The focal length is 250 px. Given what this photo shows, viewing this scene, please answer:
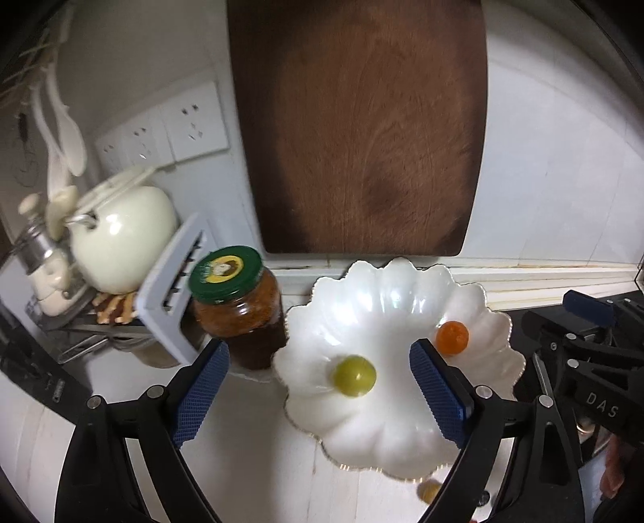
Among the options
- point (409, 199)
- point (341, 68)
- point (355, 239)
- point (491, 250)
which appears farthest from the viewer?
point (491, 250)

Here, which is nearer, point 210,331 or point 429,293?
point 210,331

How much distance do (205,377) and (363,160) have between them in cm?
24.1

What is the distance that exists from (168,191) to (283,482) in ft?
1.354

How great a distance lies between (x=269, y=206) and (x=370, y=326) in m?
0.207

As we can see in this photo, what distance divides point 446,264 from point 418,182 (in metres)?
0.168

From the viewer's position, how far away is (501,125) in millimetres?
201

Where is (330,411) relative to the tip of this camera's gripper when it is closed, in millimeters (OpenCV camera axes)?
(13, 117, 112)

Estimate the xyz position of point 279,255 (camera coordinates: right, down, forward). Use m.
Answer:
(-0.061, -0.027, 0.379)

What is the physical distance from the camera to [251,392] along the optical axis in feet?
0.932

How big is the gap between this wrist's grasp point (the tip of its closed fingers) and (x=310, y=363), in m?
0.166

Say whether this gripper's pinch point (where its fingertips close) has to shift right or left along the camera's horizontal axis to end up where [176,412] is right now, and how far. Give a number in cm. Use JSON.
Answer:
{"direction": "left", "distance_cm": 4.6}

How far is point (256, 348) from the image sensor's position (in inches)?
10.44

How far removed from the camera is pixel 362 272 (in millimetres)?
343

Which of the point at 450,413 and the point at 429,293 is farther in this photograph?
the point at 429,293

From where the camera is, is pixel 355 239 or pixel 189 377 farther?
pixel 355 239

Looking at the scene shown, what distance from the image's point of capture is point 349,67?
175 millimetres

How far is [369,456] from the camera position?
0.183m

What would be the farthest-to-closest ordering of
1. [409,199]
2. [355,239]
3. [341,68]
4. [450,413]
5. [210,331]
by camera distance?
[355,239] → [409,199] → [210,331] → [341,68] → [450,413]

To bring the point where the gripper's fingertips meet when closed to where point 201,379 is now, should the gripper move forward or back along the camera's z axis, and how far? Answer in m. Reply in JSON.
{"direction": "back", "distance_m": 0.049}

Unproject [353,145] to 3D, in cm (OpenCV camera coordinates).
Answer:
(3.6, -13.2, 23.0)

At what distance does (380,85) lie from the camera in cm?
18.3

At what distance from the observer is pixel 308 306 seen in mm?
305

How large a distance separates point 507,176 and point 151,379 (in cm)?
59.6

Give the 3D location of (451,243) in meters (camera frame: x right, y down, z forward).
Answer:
(0.172, -0.039, 0.289)

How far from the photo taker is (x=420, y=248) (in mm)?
301

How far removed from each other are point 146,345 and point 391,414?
30.8cm
